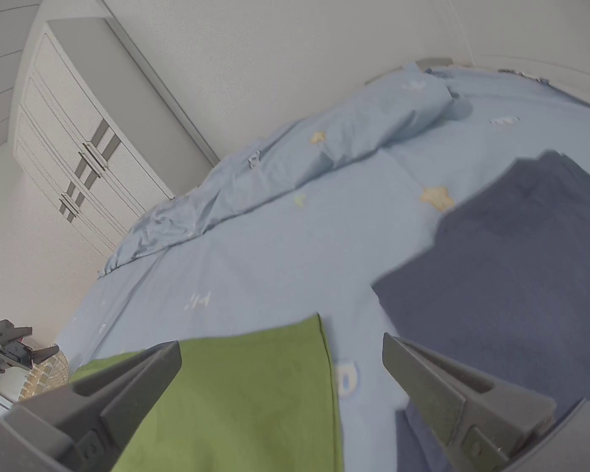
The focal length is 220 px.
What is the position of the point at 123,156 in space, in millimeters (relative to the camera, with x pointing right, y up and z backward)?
(-1000, 473, -1011)

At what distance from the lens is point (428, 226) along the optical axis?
0.191m

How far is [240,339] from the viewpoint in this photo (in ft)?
0.642

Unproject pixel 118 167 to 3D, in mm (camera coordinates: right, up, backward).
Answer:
(-1081, 430, -1058)

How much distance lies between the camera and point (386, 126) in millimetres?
341

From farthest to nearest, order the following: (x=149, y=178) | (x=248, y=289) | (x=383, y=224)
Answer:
(x=149, y=178), (x=248, y=289), (x=383, y=224)

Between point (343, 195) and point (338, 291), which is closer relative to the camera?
point (338, 291)

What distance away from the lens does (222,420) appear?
0.423ft

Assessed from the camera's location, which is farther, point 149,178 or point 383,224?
point 149,178

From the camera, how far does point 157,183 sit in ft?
3.679

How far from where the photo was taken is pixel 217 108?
49.95 inches

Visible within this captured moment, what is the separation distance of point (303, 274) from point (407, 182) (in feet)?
0.571

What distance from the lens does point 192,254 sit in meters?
0.439

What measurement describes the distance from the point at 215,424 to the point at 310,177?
1.275 ft

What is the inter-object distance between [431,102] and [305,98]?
3.508 feet

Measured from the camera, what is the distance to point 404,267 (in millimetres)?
164

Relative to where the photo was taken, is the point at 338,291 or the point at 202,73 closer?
the point at 338,291

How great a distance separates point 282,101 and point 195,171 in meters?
0.736

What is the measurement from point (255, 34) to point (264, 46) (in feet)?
0.292

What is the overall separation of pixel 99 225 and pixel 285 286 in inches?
81.57

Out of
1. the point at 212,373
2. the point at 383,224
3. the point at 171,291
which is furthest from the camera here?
the point at 171,291

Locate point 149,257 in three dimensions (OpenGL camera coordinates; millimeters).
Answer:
(-475, -72, -620)

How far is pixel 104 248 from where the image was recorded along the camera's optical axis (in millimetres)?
1674
